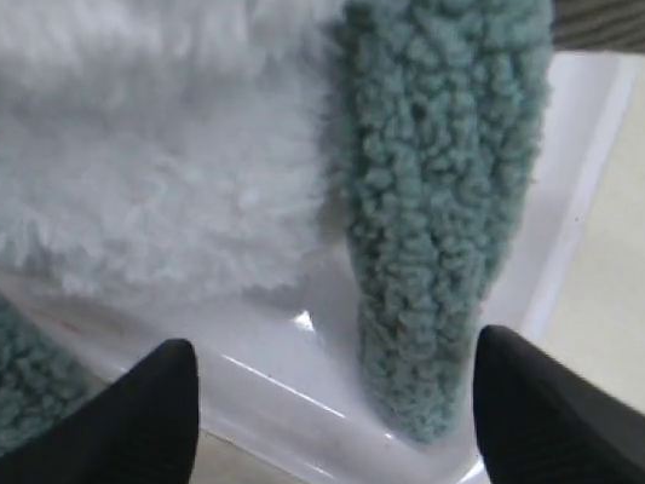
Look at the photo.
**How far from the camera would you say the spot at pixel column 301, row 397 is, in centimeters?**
18.4 centimeters

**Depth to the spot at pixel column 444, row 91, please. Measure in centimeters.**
8.6 centimeters

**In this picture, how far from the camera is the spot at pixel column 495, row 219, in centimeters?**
10.0 centimeters

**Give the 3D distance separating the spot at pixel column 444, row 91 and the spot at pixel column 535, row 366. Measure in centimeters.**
4.7 centimeters

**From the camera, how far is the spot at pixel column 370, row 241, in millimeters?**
103 millimeters

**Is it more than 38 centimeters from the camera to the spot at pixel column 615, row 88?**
no

